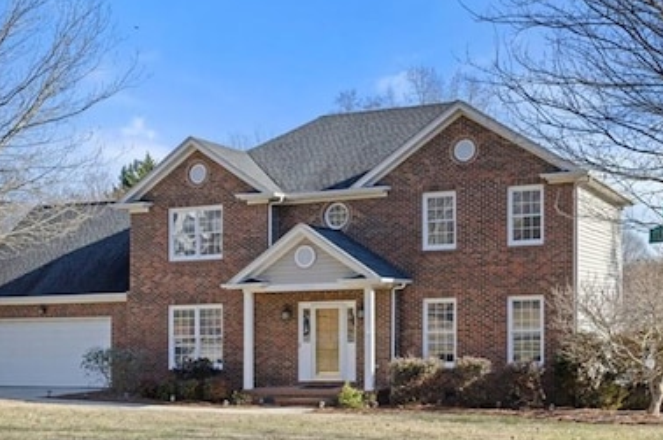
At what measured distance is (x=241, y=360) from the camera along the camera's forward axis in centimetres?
2676

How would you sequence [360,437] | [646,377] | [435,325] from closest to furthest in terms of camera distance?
[360,437]
[646,377]
[435,325]

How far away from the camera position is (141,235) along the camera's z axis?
2843 centimetres

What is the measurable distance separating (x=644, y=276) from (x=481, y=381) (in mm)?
4195

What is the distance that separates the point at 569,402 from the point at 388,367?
437 cm

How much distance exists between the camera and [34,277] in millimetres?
30918

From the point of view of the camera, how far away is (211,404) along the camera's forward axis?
81.6ft

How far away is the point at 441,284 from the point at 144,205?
8489 mm

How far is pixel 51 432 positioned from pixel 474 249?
11.7m

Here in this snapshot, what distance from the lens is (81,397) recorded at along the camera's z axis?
26.3 meters

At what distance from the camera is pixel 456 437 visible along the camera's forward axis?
16.1 m

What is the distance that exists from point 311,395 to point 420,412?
3446 millimetres

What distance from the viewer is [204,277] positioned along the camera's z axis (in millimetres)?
27577

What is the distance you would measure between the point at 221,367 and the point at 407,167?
7.07 meters

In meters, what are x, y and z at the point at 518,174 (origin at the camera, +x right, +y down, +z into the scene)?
(4.33, -1.05, 24.45)

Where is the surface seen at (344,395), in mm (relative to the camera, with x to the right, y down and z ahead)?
(294, 3917, 23320)

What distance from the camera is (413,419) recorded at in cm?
2002

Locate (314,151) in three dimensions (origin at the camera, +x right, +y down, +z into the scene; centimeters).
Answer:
(-46, -187, 2877)

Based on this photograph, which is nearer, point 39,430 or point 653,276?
point 39,430

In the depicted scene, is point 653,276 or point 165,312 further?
point 165,312

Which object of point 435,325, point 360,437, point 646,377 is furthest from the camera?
point 435,325

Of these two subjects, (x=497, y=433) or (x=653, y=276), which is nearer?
(x=497, y=433)

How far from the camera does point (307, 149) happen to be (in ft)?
95.1
